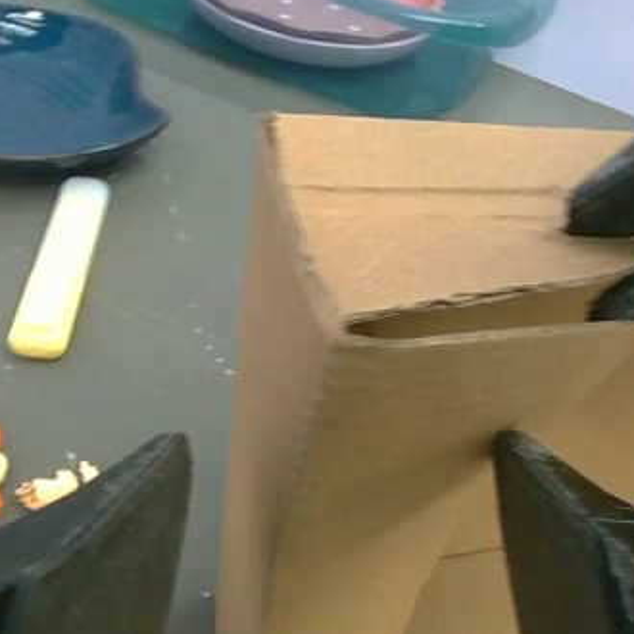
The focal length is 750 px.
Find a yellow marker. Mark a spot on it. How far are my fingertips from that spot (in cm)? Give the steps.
Where the fingertips would meet: pixel (337, 451), depth ~ 14.9 cm
Yellow marker: pixel (43, 325), depth ~ 31.6 cm
Forward = object depth - fingertip depth = 31.6 - 14.9 = 16.7 cm
Right of the fingertips ~ -12.3 cm
Down from the fingertips ~ -3.1 cm
Distance = sqrt(forward**2 + right**2 + down**2) = sqrt(16.7**2 + (-12.3)**2 + (-3.1)**2) = 21.0 cm
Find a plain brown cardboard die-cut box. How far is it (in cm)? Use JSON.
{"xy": [419, 287], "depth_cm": 11.7}
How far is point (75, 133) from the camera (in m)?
0.413
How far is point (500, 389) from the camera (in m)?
0.126
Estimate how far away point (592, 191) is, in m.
0.133
